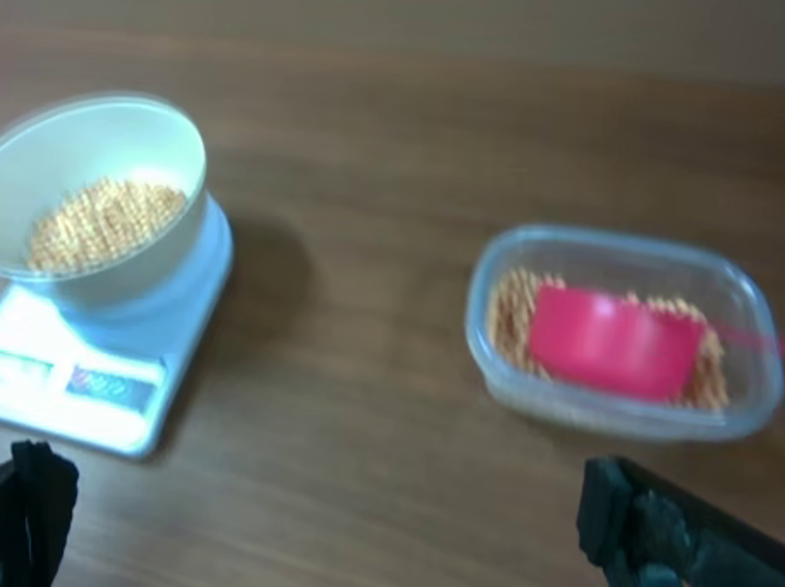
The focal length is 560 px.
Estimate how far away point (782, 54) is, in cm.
51.0
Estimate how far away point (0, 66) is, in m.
0.652
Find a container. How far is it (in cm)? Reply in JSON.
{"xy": [610, 261], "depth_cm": 35.2}
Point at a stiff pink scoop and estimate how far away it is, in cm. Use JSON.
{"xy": [610, 345], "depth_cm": 27.8}
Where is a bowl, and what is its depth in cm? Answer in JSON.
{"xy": [117, 134], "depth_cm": 42.9}
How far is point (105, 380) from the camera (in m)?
0.372
